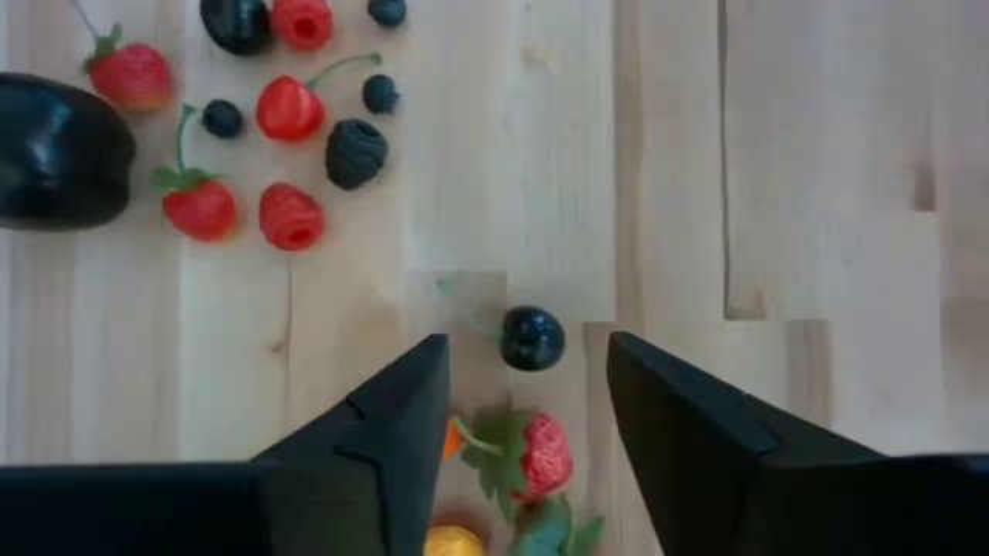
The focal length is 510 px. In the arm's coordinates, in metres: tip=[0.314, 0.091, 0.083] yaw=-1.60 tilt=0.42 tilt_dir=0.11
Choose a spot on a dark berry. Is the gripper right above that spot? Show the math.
Dark berry: at (533, 339)
Going straight down, the gripper lands at: (534, 339)
Offset right in the picture ≈ -0.001 m
Offset up in the picture ≈ 0.000 m
Picture right, in the arm's axes = (cos(yaw), sin(yaw)) = (cos(-1.60), sin(-1.60)) = (-0.029, -1.000)
Picture up, in the arm's axes = (-sin(yaw), cos(yaw)) = (1.000, -0.029)
Move = offset right × picture right + offset up × picture up = -0.001 × (-0.029, -1.000) + 0.000 × (1.000, -0.029) = (0.000, 0.001) m
Target = tip + move = (0.314, 0.091) + (0.000, 0.001) = (0.314, 0.092) m
Distance to move = √(0.000² + 0.001²) = 0.001 m
Lined up (within 0.02 m)? 0.001 < 0.02, so yes
